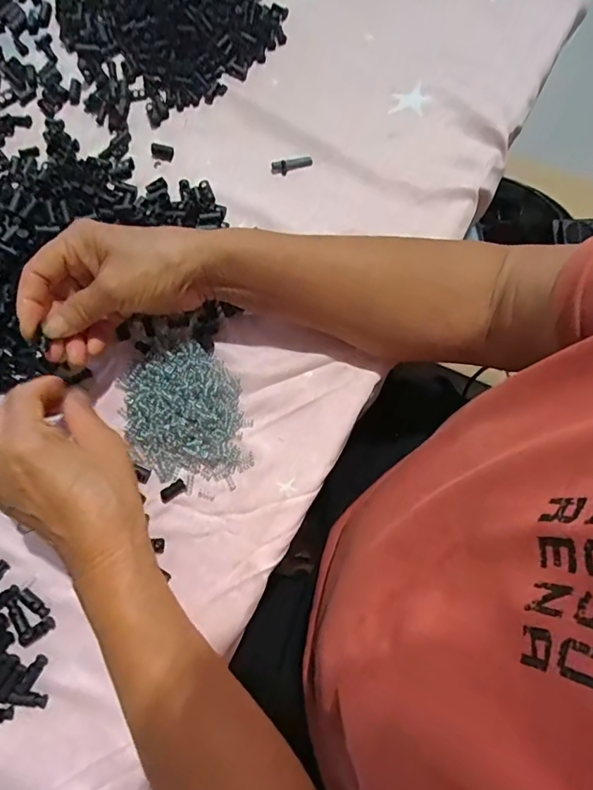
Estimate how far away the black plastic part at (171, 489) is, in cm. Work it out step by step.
Edge pixels: (160, 498), (185, 483)
Physical size ≈ 2.2 cm
Apparent size = √((185 - 160)² + (498 - 483)²) = 29 px
Focal length ≈ 480 px
Depth = focal length × physical size / apparent size = 480 × 2.2 / 29 = 36.4 cm
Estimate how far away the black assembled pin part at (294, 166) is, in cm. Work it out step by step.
Edge pixels: (271, 170), (312, 160)
Physical size ≈ 3.8 cm
Apparent size = √((312 - 271)² + (170 - 160)²) = 42 px
Depth = focal length × physical size / apparent size = 480 × 3.8 / 42 = 43.4 cm
